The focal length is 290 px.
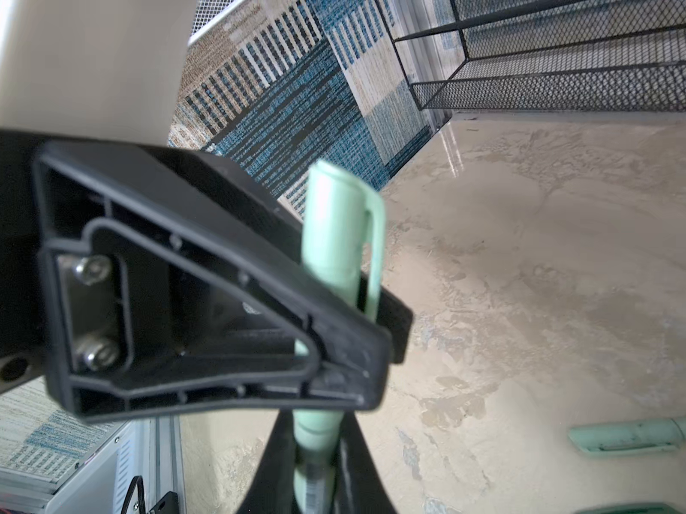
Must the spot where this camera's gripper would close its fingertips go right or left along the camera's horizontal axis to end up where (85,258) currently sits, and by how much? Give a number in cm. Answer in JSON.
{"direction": "left", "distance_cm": 4.6}

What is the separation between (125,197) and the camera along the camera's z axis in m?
0.052

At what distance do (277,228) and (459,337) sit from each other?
0.294 metres

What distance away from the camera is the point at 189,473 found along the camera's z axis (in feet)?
1.220

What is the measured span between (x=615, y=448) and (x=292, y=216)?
27.8cm

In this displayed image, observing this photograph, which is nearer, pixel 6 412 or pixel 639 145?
pixel 639 145

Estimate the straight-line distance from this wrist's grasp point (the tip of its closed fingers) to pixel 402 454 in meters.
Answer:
0.230

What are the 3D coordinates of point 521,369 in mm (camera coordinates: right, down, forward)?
(157, 94, 279)

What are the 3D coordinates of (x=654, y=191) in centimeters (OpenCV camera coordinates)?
(30.8, -6.2, 32.3)

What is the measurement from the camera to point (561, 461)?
9.10 inches

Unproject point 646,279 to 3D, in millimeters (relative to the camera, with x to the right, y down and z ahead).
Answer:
(260, 18, 279)

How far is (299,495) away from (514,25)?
57.8 cm

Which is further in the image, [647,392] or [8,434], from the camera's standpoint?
[8,434]

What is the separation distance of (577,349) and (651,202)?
0.168m

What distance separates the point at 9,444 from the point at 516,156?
2.967 feet

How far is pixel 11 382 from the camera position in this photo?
6.6cm

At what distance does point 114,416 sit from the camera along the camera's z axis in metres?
0.065

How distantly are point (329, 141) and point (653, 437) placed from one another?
0.513m

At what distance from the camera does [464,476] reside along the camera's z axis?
24.9 cm

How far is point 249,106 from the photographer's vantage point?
1.482 ft

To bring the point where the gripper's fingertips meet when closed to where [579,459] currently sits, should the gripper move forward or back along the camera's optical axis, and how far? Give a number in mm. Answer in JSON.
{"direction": "forward", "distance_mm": 133}

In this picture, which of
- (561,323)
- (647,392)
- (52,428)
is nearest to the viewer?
(647,392)

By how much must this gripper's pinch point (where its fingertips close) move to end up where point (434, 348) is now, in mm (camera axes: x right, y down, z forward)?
(106, 43, 231)

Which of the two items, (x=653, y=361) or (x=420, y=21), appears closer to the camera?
(x=653, y=361)

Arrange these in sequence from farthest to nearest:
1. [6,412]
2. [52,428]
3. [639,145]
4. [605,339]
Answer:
[52,428] > [6,412] > [639,145] > [605,339]

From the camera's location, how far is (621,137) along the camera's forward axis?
380 millimetres

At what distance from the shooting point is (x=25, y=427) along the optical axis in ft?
1.421
